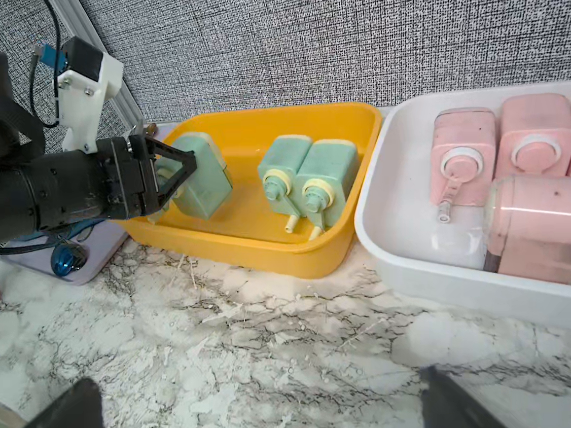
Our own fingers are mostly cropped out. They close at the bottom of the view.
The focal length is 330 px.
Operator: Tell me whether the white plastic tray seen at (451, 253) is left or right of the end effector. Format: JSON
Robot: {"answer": "right"}
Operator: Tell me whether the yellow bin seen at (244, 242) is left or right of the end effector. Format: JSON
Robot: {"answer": "left"}
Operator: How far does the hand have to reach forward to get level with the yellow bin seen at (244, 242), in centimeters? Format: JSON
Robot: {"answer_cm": 22.9}
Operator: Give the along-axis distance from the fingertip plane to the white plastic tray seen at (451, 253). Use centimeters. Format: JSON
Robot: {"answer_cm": 22.0}
